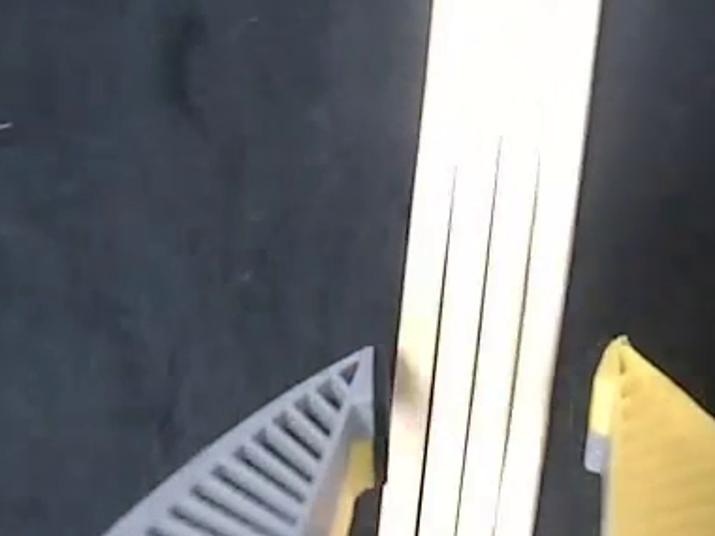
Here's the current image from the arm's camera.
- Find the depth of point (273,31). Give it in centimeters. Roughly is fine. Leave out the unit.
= 12
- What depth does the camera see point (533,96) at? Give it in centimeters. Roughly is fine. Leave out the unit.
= 12
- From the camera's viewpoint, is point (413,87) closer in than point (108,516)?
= yes
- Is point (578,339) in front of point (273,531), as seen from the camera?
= no
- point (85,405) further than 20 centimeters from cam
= no
